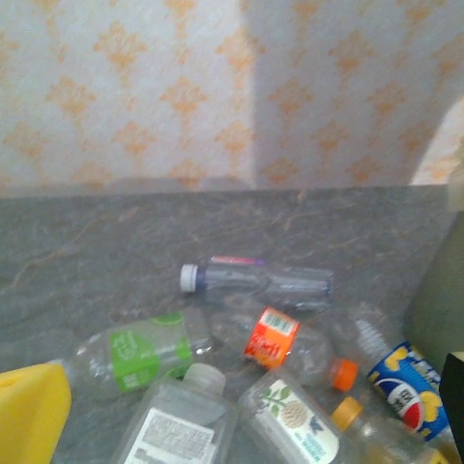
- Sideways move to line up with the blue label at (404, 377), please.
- 14.6 cm to the right
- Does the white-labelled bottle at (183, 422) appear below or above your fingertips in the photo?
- below
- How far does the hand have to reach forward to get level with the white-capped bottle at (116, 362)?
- 19.4 cm
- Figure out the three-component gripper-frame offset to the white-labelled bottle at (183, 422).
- 6.0 cm to the left, 21.8 cm down, 15.2 cm forward
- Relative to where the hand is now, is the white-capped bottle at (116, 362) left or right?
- left
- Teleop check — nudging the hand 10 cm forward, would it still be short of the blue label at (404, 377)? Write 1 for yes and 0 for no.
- 1
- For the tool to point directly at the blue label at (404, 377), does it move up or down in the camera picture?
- down
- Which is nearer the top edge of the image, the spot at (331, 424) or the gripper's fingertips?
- the gripper's fingertips
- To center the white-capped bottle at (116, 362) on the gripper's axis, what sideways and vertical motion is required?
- 12.7 cm to the left, 19.1 cm down
